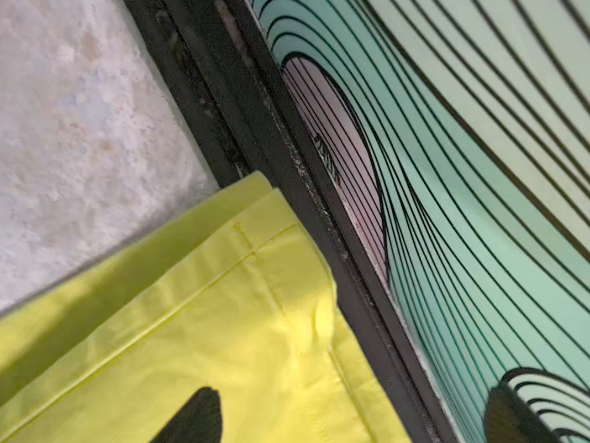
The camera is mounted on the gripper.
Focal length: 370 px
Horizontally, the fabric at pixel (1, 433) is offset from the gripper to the left.
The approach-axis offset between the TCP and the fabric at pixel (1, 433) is 2.5 centimetres.
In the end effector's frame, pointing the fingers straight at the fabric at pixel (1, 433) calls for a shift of 13.1 centimetres left and 5.1 centimetres down.
